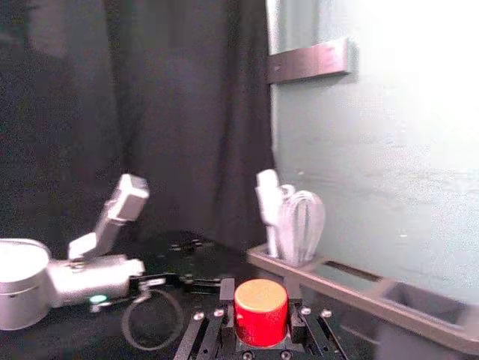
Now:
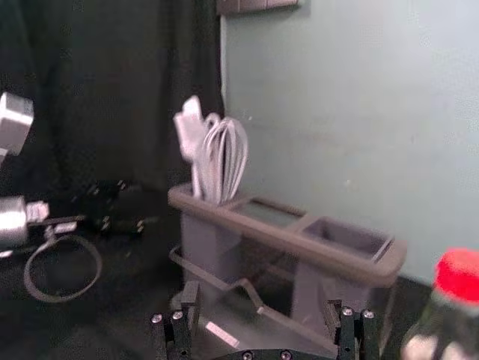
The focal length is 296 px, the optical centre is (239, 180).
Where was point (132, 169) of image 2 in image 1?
[191, 221]
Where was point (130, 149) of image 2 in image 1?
[190, 203]
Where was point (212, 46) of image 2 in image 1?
[264, 109]
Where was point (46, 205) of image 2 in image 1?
[141, 262]
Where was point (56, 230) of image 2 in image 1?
[148, 284]
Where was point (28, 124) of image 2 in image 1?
[143, 197]
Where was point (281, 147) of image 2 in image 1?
[332, 200]
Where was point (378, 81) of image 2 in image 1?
[429, 138]
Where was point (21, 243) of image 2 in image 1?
[123, 295]
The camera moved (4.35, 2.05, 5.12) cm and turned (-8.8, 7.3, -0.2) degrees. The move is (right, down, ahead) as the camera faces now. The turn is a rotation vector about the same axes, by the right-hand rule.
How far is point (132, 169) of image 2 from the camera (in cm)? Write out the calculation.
In image 1: (191, 221)
Lens distortion: small
Corrected for the turn = (191, 221) rotated by (8.8, -7.3, 0.2) degrees = (152, 176)
Disparity in x = 152 - 132 = 20 px
Pixels from centre = 152 - 239 = -87 px
Depth = (focal length · move right - pixels from centre · move ahead) / disparity = (296 · 4.35 - (-87) · 5.12) / 20 = (1287.6 - (-445.44)) / 20 = 1733.04 / 20 = 86.7 cm
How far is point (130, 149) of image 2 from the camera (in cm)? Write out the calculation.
In image 1: (190, 203)
Lens distortion: small
Corrected for the turn = (190, 203) rotated by (8.8, -7.3, 0.2) degrees = (150, 157)
Disparity in x = 150 - 130 = 20 px
Pixels from centre = 150 - 239 = -89 px
Depth = (focal length · move right - pixels from centre · move ahead) / disparity = (296 · 4.35 - (-89) · 5.12) / 20 = (1287.6 - (-455.68)) / 20 = 1743.28 / 20 = 87.2 cm
